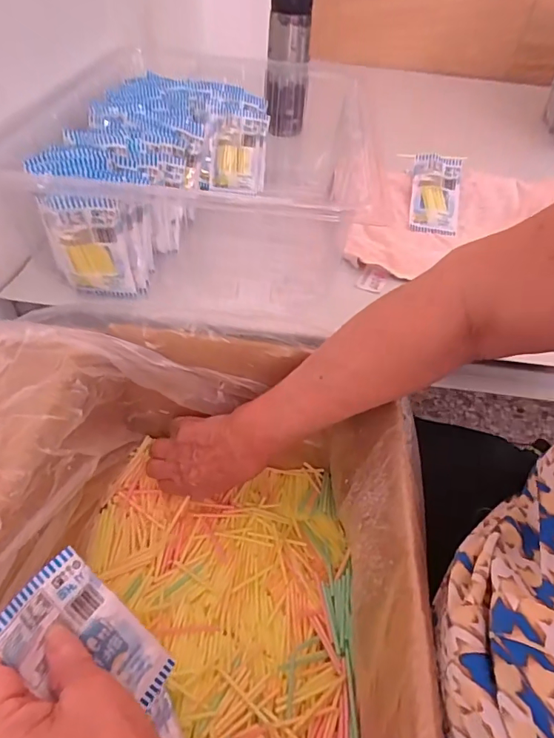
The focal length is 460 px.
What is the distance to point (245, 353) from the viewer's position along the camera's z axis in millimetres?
409

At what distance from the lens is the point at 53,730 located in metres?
0.19

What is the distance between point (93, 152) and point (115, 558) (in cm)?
39.2

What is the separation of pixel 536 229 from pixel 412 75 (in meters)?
1.20

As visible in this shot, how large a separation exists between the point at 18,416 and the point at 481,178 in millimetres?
624

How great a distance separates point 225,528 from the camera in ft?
1.53

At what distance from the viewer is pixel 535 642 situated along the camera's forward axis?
0.656 feet

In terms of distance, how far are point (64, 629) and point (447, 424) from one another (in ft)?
1.42

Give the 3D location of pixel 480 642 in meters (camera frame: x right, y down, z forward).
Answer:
(0.104, 0.140, 0.224)

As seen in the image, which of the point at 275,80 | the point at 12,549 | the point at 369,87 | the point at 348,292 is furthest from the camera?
the point at 369,87

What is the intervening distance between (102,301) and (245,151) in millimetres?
307

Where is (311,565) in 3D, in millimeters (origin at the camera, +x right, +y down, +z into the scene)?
(34, 194, 440)

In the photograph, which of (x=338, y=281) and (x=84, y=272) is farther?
(x=338, y=281)

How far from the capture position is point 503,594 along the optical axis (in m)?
0.23

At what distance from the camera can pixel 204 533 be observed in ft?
1.53

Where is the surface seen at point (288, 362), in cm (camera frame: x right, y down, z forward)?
(1.0, -0.5, 41.3)

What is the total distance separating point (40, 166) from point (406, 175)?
1.523 ft

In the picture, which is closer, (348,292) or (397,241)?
(348,292)

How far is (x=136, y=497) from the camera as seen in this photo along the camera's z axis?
46.9cm

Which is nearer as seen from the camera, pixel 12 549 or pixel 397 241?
pixel 12 549

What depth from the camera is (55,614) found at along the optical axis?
25.7 cm

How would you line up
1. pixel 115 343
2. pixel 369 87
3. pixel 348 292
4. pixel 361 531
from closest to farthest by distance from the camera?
pixel 361 531, pixel 115 343, pixel 348 292, pixel 369 87

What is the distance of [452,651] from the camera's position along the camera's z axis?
22.9 cm
